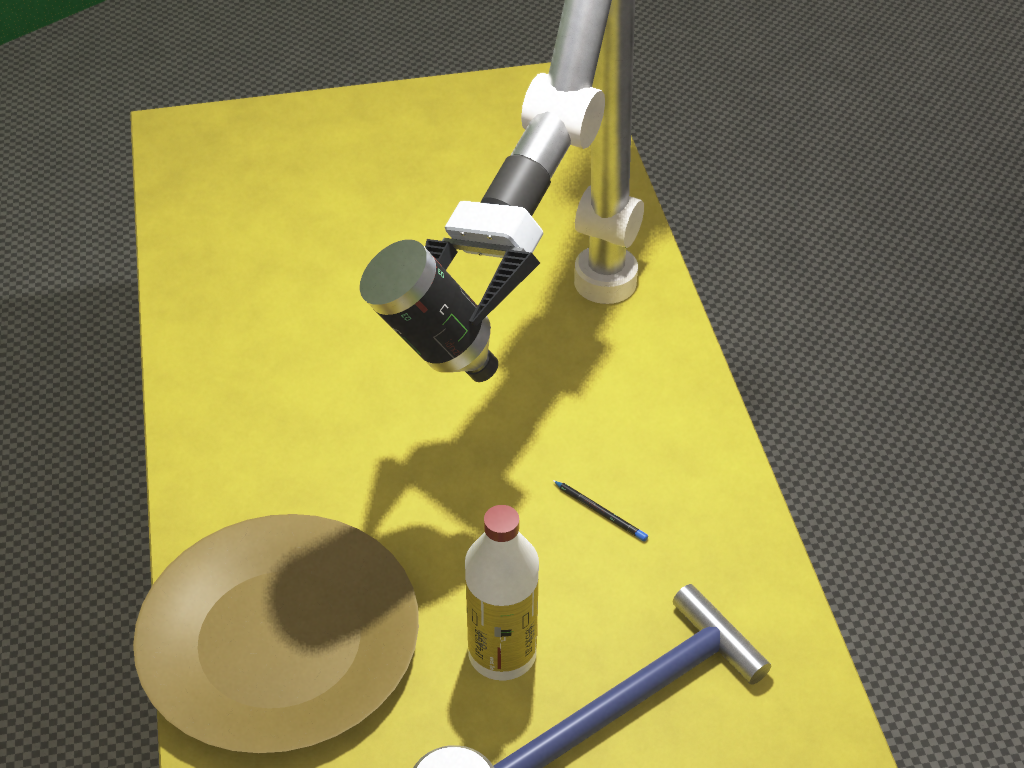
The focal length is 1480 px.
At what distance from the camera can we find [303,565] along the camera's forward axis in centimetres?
146.1

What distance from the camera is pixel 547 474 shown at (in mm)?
1549

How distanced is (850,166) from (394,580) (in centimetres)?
207.0

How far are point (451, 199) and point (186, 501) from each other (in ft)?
1.802

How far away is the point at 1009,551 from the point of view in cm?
249.4

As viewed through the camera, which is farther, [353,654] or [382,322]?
[382,322]

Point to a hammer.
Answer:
(649,680)

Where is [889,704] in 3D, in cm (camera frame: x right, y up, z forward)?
(58.5, -49.7, 229.2)

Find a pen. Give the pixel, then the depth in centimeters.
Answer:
[602, 511], 150.6 centimeters

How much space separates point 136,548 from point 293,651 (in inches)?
46.48

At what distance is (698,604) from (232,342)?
2.042ft

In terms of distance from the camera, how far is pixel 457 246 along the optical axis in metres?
1.360

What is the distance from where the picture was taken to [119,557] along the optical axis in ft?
8.144

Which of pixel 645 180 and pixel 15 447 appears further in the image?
pixel 15 447

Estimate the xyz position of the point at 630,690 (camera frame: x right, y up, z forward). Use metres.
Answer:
(0.108, -0.278, 1.342)

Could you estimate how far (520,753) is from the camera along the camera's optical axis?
1.299 m

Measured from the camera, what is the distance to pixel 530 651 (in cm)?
136.6

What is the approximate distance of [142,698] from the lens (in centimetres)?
229.7
